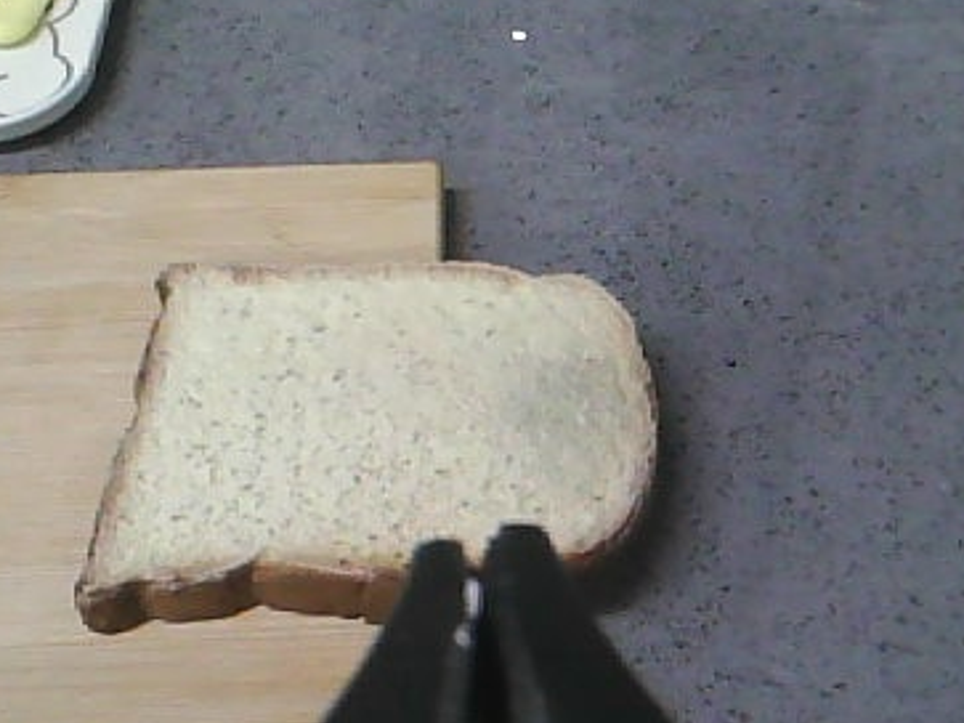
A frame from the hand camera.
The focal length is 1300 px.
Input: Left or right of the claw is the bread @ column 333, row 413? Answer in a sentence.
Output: In this image, the bread @ column 333, row 413 sits on the gripper's left.
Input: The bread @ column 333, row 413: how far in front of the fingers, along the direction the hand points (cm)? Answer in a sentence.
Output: For the fingertips to be even with the bread @ column 333, row 413, the arm must advance 20.6 centimeters.
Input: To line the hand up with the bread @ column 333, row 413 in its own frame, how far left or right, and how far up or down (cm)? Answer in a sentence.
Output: In the gripper frame, pointing the fingers straight at the bread @ column 333, row 413 calls for a shift of 4.0 centimeters left and 8.1 centimeters down.
